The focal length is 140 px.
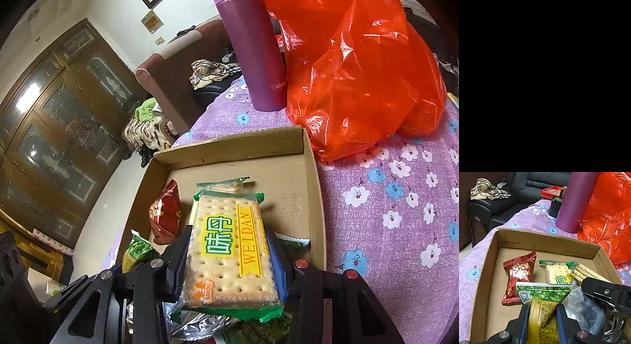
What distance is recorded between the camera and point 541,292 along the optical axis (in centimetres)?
12.4

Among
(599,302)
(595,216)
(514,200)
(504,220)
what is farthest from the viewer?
(514,200)

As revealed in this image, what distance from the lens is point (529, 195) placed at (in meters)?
1.325

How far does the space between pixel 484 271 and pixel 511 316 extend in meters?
0.067

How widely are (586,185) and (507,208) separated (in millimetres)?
1075

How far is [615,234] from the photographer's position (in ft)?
0.834

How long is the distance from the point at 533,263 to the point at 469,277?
0.101m

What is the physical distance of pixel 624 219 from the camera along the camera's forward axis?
24.9 cm

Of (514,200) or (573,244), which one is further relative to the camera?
(514,200)

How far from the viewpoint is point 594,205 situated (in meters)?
0.348

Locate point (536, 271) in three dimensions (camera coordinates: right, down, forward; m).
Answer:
(-0.013, 0.022, 0.215)

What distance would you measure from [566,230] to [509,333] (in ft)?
0.976

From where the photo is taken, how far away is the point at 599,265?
0.256 meters

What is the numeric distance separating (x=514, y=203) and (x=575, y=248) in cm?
124.4

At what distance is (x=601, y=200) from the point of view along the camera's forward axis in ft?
1.068

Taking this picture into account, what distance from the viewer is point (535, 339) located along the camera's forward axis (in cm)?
9.5

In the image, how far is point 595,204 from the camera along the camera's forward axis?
0.347m

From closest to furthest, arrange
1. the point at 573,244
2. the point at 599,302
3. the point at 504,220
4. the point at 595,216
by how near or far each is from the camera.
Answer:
the point at 599,302 → the point at 573,244 → the point at 595,216 → the point at 504,220

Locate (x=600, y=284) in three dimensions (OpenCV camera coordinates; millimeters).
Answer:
(55, 25, 124)

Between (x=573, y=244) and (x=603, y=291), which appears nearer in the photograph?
(x=603, y=291)

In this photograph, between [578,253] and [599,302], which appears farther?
[578,253]

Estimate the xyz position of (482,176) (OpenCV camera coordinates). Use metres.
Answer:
(-0.597, -0.813, 1.041)

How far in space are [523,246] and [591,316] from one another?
16.8cm
